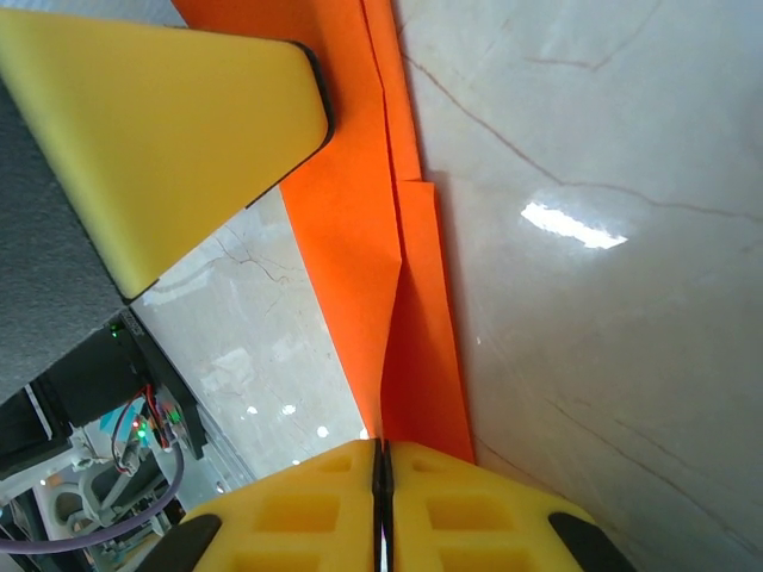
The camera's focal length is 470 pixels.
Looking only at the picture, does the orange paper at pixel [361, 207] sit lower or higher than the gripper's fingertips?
higher

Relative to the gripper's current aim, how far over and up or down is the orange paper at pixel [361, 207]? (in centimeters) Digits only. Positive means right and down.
[-0.4, -5.0]

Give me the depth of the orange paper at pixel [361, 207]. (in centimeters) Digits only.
7.9

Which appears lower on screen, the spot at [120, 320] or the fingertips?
the fingertips

